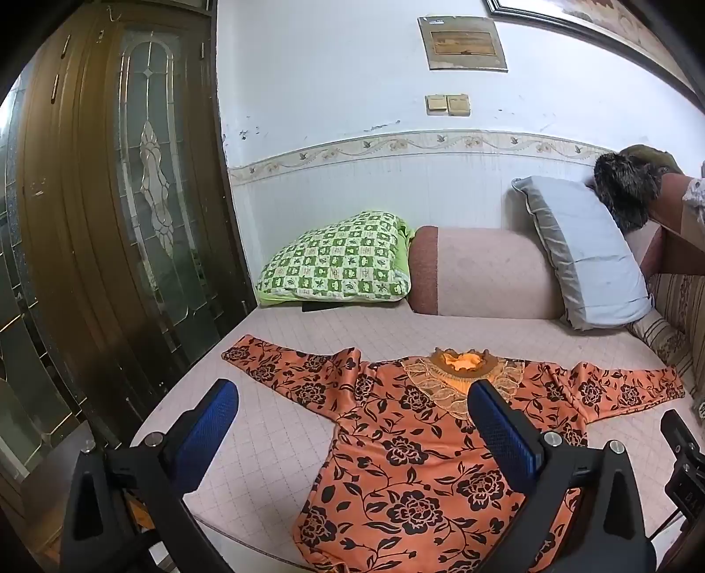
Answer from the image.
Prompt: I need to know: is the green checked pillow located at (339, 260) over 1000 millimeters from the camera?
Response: no

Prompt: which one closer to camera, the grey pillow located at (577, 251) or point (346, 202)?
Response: grey pillow located at (577, 251)

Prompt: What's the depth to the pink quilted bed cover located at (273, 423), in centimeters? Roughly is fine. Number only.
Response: 43

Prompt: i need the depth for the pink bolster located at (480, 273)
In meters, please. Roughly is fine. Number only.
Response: 0.71

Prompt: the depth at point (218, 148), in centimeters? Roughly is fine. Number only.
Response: 103

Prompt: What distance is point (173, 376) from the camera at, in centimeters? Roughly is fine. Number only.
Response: 90

